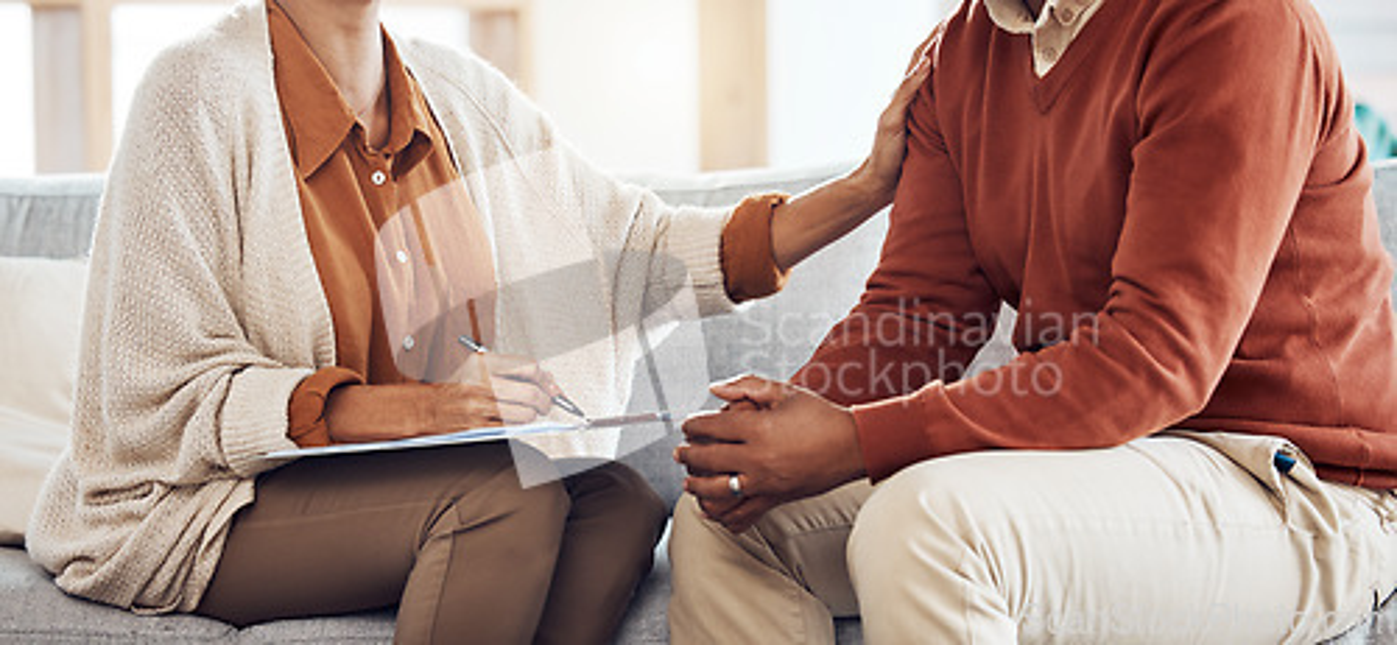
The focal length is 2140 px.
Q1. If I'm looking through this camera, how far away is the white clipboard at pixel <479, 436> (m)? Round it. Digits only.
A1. 1.66

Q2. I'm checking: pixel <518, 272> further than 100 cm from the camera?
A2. Yes.

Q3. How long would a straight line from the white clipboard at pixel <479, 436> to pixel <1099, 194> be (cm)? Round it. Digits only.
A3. 51

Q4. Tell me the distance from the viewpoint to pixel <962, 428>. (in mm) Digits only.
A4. 1559

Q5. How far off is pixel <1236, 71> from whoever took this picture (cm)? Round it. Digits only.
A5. 155

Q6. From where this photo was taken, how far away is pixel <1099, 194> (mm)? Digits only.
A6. 1654

